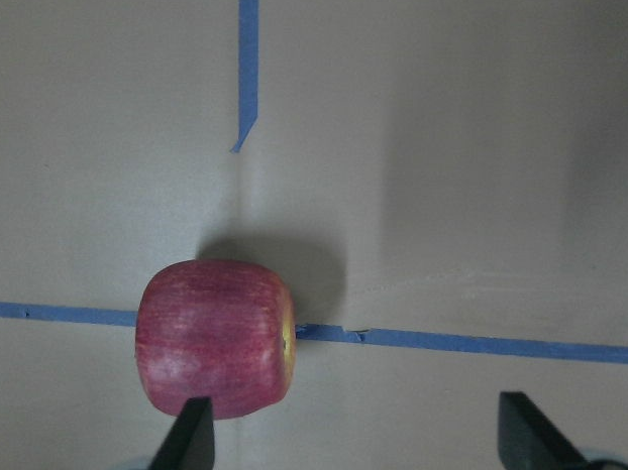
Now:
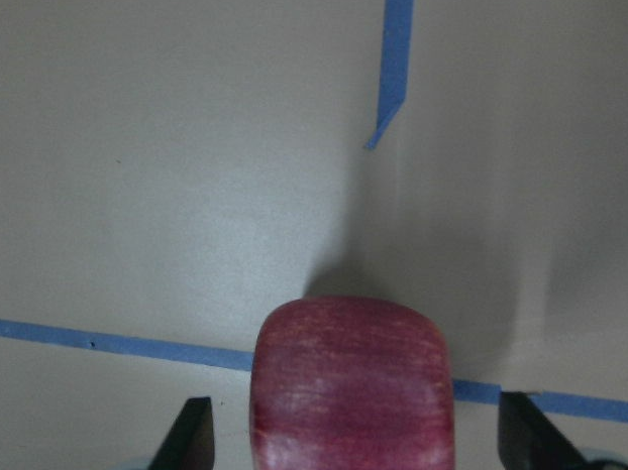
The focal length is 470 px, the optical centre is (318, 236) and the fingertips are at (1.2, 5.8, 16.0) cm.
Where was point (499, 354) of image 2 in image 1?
[338, 302]
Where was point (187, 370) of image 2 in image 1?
[106, 330]
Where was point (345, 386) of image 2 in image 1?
[200, 311]
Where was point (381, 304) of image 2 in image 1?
[240, 262]
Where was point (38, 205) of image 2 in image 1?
out of view
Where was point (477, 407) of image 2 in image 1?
[325, 344]
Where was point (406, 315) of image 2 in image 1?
[253, 268]
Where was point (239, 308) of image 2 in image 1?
[145, 277]
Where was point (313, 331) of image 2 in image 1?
[183, 278]
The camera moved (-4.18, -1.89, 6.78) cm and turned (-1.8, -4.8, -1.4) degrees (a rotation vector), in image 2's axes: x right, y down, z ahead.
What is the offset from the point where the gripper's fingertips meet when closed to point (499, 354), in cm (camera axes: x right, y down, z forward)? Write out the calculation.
Match in image 1: (338, 302)
Lens distortion: small
Without the rotation = (338, 302) rotated by (1.8, 4.8, 1.4) degrees = (376, 288)
Shift in x = 376 − 499 = -123 px
Pixels from centre = 376 − 318 = 58 px
Depth = (focal length × move right − pixels from centre × move ahead) / shift = (470 × (-4.18) − 58 × 6.78) / (-123) = (-1964.6 − 393.24) / (-123) = -2357.84 / (-123) = 19.2 cm
Right of the camera = (x − centre x) × depth / focal length = (499 − 318) × 19.2 / 470 = 7.4 cm
Down from the camera = (y − centre y) × depth / focal length = (354 − 236) × 19.2 / 470 = 4.8 cm
Offset = (right, down, depth) − fingertips = (7.4, 4.8, 19.2) − (1.2, 5.8, 16.0) = (6.2, -1.0, 3.2) cm
Between the fingers? no
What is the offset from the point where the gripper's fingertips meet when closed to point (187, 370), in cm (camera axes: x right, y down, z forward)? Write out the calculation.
Match in image 1: (106, 330)
Lens distortion: small
Without the rotation = (106, 330) rotated by (1.8, 4.8, 1.4) degrees = (151, 307)
Shift in y = 307 − 370 = -63 px
Pixels from centre = 307 − 236 = 71 px
Depth = (focal length × move down − pixels from centre × move ahead) / shift = (470 × (-1.89) − 71 × 6.78) / (-63) = (-888.3 − 481.38) / (-63) = -1369.68 / (-63) = 21.7 cm
Right of the camera = (x − centre x) × depth / focal length = (187 − 318) × 21.7 / 470 = -6.0 cm
Down from the camera = (y − centre y) × depth / focal length = (370 − 236) × 21.7 / 470 = 6.2 cm
Offset = (right, down, depth) − fingertips = (-6.0, 6.2, 21.7) − (1.2, 5.8, 16.0) = (-7.2, 0.4, 5.7) cm
Between the fingers? no
